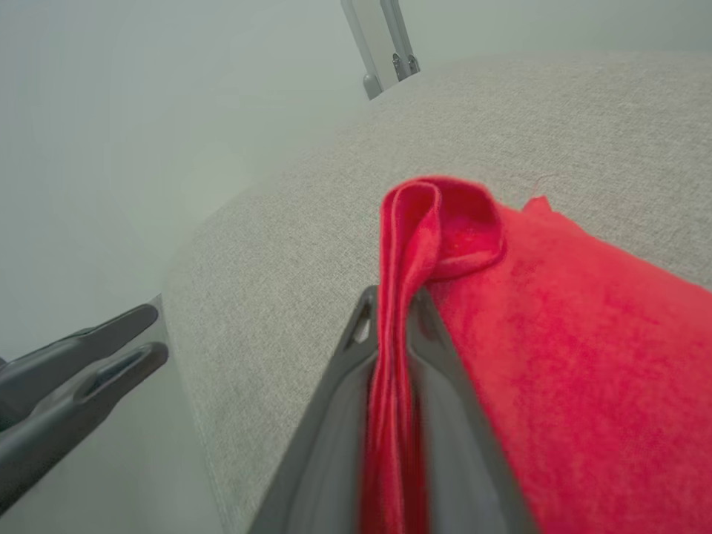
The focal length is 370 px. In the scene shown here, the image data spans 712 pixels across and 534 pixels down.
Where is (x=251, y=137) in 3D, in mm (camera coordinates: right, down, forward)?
(-236, -294, 853)

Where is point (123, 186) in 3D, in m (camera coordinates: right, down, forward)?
(-0.411, -0.142, 0.671)

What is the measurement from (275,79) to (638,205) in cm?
84.6

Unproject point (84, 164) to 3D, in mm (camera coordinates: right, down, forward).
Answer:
(-447, -170, 625)

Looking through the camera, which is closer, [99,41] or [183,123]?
[99,41]

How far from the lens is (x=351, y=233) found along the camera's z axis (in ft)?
0.88

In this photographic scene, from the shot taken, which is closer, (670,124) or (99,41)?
(670,124)

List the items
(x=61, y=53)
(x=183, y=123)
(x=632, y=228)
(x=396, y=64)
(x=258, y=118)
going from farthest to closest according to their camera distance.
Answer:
1. (x=396, y=64)
2. (x=258, y=118)
3. (x=183, y=123)
4. (x=61, y=53)
5. (x=632, y=228)

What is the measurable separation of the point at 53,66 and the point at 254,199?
1.480ft

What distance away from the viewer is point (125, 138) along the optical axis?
652 millimetres

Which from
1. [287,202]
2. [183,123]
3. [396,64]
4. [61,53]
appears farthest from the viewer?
[396,64]

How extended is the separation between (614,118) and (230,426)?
311 millimetres

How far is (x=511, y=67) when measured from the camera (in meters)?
0.37

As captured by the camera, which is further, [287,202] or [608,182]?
[287,202]

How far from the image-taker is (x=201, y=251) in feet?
1.22

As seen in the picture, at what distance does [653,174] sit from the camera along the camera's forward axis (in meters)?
0.18

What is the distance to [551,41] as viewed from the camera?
2.136 ft

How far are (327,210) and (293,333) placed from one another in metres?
0.12

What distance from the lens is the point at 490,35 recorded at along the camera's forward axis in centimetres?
74.8

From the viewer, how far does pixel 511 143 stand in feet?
0.85

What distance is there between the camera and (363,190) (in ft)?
0.98

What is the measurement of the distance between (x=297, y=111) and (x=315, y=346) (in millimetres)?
819

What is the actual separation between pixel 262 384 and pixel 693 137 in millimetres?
286
